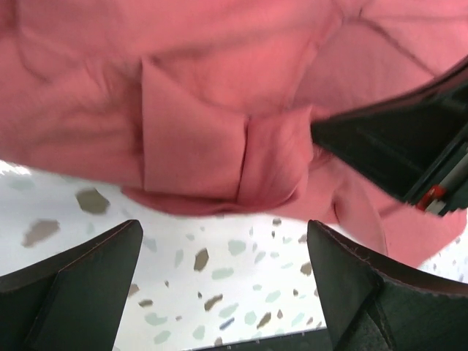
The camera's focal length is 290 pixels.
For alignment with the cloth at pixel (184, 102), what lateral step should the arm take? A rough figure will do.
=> Approximately 2 centimetres to the left.
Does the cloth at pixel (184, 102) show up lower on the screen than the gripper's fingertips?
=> No.
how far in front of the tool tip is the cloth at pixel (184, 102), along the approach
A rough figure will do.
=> The cloth at pixel (184, 102) is 5 centimetres ahead.
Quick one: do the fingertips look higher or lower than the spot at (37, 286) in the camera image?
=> In the camera image, the fingertips appear higher than the spot at (37, 286).
